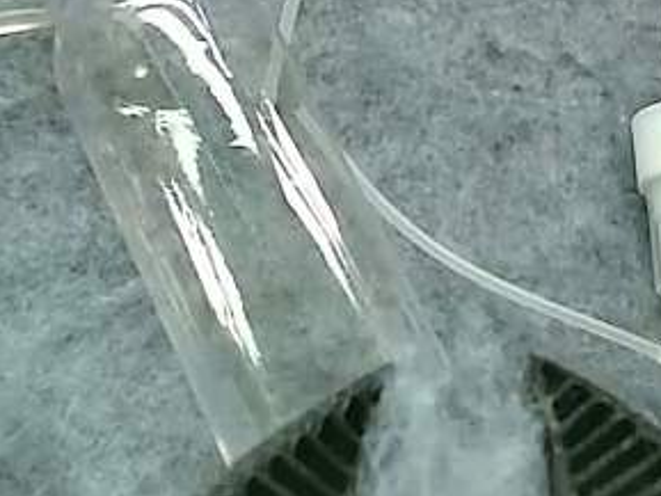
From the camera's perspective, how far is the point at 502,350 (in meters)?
0.211

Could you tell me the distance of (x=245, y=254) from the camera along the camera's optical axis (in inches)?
8.31

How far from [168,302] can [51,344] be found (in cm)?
2.2

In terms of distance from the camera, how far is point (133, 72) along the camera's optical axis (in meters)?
0.222

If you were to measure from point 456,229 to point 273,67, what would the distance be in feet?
0.175

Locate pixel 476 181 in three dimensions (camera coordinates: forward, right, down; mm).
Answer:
(225, 32, -15)

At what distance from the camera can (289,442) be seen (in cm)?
11.9

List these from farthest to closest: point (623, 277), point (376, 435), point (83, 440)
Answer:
point (623, 277)
point (83, 440)
point (376, 435)

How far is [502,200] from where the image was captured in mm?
225

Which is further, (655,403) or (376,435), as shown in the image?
(655,403)

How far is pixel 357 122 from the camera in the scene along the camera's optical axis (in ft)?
0.743

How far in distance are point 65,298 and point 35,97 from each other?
0.043 meters

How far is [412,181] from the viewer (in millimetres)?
223

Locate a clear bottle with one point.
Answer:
(206, 200)

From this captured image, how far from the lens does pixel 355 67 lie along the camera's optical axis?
232 mm

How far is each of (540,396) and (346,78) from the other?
12.2 cm

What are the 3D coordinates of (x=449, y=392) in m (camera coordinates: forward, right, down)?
(0.206, 0.024, 0.029)

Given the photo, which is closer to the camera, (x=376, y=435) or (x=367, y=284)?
(x=376, y=435)
